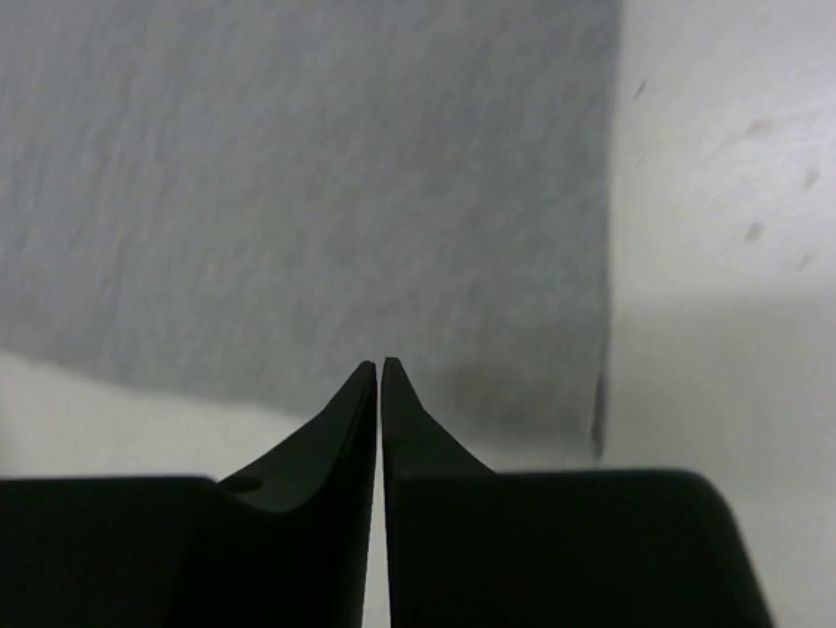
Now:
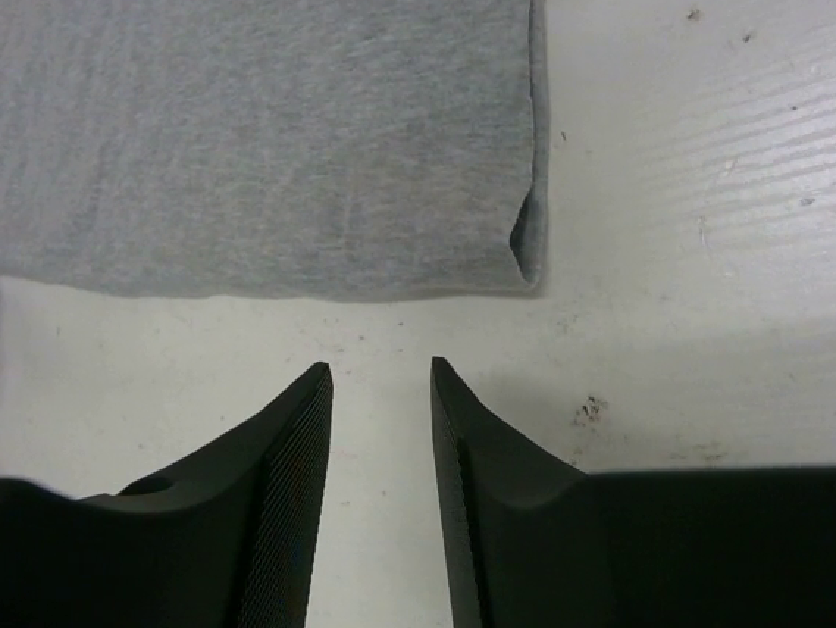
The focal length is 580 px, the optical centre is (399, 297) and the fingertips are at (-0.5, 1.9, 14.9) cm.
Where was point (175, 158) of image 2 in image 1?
[210, 268]
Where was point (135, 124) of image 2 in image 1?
[162, 224]
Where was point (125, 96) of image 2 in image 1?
[149, 193]
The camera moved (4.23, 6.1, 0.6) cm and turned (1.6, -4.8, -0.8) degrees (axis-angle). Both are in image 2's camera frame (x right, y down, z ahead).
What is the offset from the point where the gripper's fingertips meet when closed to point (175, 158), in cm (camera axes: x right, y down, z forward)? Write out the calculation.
Same point in image 1: (210, 268)
Lens distortion: small
Corrected for the turn = (210, 268) rotated by (-1.6, 4.8, 0.8) degrees = (263, 282)
Shift in y = 282 − 158 = 124 px
Pixels from centre = 282 − 297 = -15 px
Depth = (focal length × move down − pixels from centre × move ahead) ÷ shift = (580 × 6.1 − (-15) × 0.6) ÷ 124 = (3538 − (-9)) ÷ 124 = 3547 ÷ 124 = 28.6 cm
Right of the camera = (x − centre x) × depth ÷ focal length = (175 − 399) × 28.6 ÷ 580 = -11.0 cm
Down from the camera = (y − centre y) × depth ÷ focal length = (158 − 297) × 28.6 ÷ 580 = -6.9 cm
Offset = (right, down, depth) − fingertips = (-11.0, -6.9, 28.6) − (-0.5, 1.9, 14.9) = (-10.5, -8.8, 13.7) cm
Between the fingers? no
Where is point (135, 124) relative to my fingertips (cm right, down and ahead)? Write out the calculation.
Same point in image 1: (162, 224)
Lens distortion: small
Corrected for the turn = (162, 224) rotated by (-1.6, 4.8, 0.8) degrees = (218, 239)
Shift in y = 239 − 124 = 115 px
Pixels from centre = 239 − 297 = -58 px
Depth = (focal length × move down − pixels from centre × move ahead) ÷ shift = (580 × 6.1 − (-58) × 0.6) ÷ 115 = (3538 − (-34.8)) ÷ 115 = 3572.8 ÷ 115 = 31.1 cm
Right of the camera ≈ -14.2 cm
Down from the camera ≈ -9.4 cm
Offset = (right, down, depth) − fingertips = (-14.2, -9.4, 31.1) − (-0.5, 1.9, 14.9) = (-13.7, -11.3, 16.2) cm
Between the fingers? no
